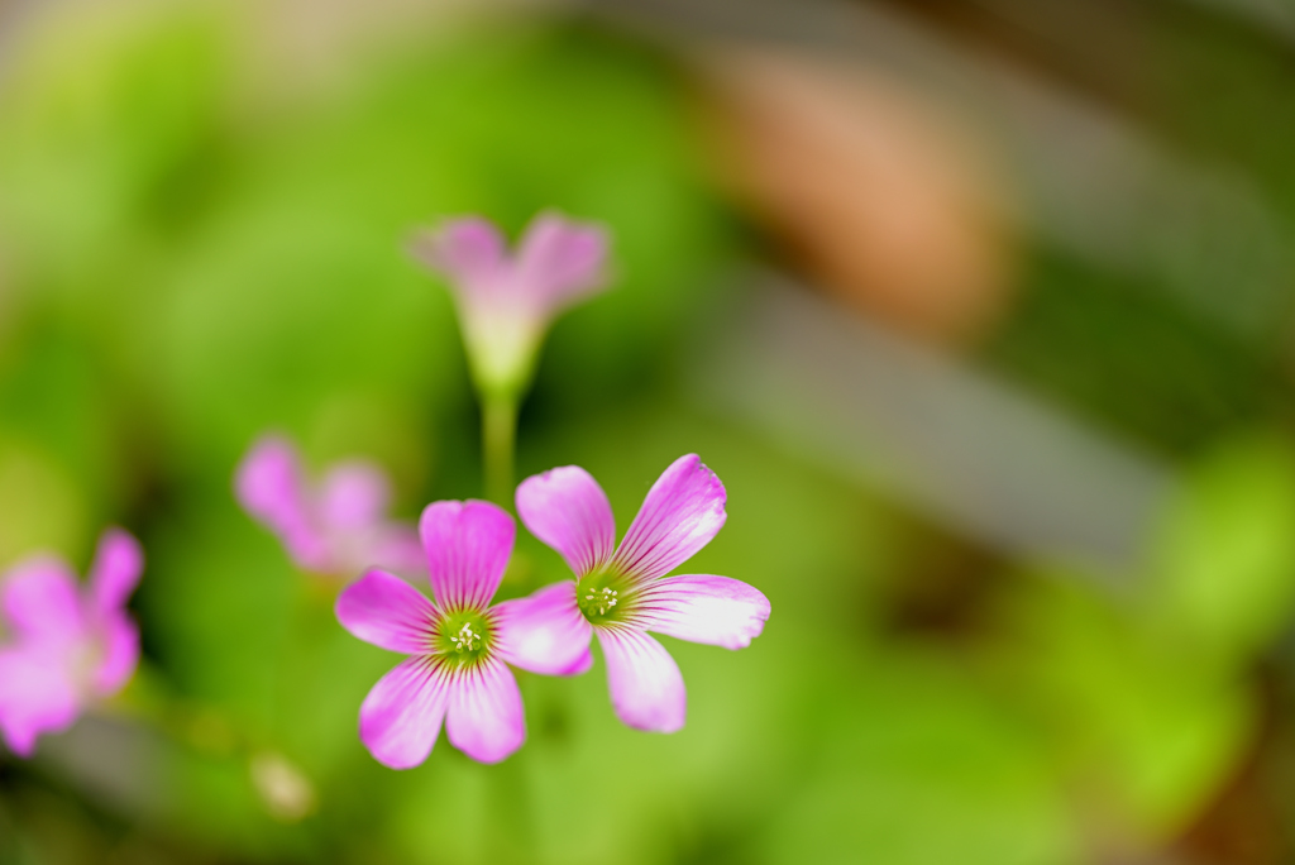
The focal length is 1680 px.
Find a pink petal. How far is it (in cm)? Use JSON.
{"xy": [281, 500], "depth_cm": 11.2}
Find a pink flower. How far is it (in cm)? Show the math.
Position in the image: (641, 582)
Edge pixels: (579, 468), (683, 723)
Apparent size = sqrt((683 - 579)^2 + (723 - 468)^2) = 275 px
Actual size: about 1.5 cm
Distance = focal length * actual size / apparent size = 1680 * 1.5 / 275 = 9.2 cm
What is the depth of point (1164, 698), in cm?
16.2
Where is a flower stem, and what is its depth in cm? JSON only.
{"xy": [498, 447], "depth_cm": 12.0}
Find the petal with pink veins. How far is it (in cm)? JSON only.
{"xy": [703, 610], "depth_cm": 9.2}
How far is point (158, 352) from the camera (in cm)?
17.9
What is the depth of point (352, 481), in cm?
12.5
